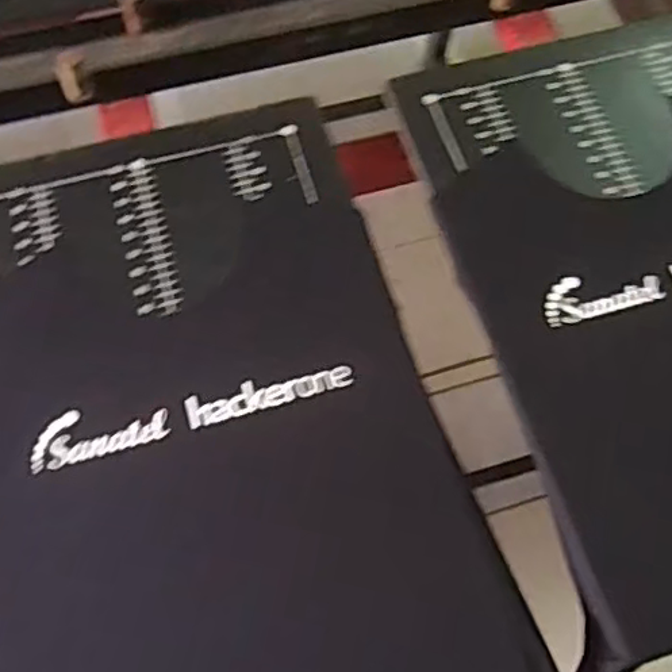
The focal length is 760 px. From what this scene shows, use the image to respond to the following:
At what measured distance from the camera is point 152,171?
775 millimetres

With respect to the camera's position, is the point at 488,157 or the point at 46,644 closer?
the point at 46,644

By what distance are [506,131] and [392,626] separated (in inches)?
20.10

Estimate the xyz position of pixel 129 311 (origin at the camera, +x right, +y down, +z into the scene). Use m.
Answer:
(-0.196, -0.024, 0.708)

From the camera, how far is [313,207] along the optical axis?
766 millimetres

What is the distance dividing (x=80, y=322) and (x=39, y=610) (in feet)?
0.814

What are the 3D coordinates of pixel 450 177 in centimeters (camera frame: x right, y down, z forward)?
(12.0, -16.8, 79.2)

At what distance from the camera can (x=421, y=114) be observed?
81.9 cm

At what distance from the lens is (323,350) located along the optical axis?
2.329 ft

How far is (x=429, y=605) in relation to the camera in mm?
629

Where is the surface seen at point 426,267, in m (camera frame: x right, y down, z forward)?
(0.088, -0.069, 0.745)

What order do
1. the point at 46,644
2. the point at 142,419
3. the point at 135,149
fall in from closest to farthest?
1. the point at 46,644
2. the point at 142,419
3. the point at 135,149

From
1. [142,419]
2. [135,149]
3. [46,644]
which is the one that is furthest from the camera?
[135,149]

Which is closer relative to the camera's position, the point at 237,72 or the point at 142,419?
the point at 142,419

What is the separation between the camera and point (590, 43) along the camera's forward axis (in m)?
0.882

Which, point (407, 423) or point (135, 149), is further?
point (135, 149)

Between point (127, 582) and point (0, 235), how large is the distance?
35.7 cm

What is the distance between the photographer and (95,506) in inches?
25.48

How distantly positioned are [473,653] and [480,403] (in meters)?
0.200

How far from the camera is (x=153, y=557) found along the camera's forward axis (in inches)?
25.13

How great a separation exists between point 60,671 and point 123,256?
1.188ft

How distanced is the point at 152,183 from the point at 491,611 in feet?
1.680

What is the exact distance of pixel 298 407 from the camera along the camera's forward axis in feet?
2.240
